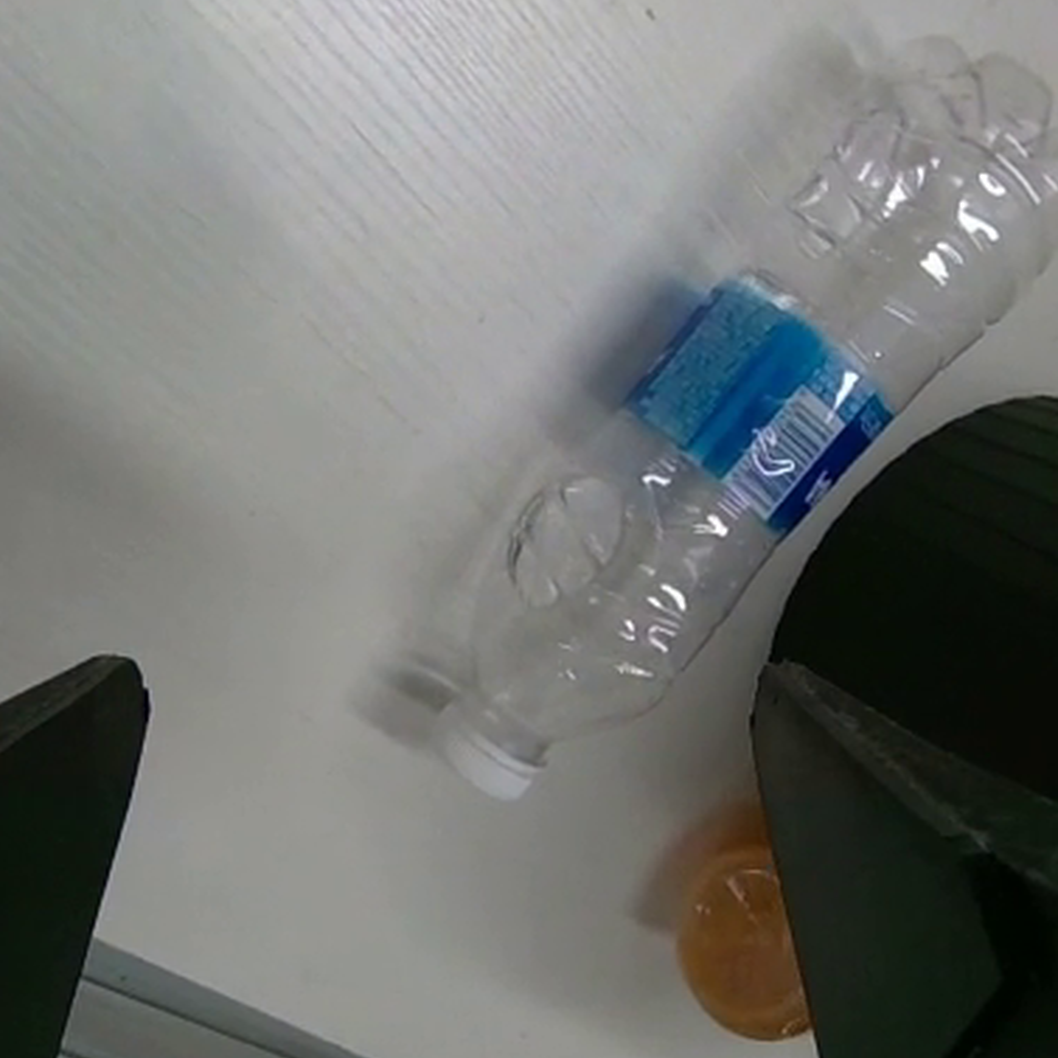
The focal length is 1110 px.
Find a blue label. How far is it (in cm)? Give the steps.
Position in the image: (756, 394)
Endpoints: (682, 335), (843, 471)
Apparent size = √((843 - 682)² + (471 - 335)²) = 211 px
Actual size ≈ 5.3 cm
Depth = focal length × actual size / apparent size = 1110 × 5.3 / 211 = 27.9 cm
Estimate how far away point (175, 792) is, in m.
0.320
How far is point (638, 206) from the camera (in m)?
0.294
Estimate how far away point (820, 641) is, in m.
0.357
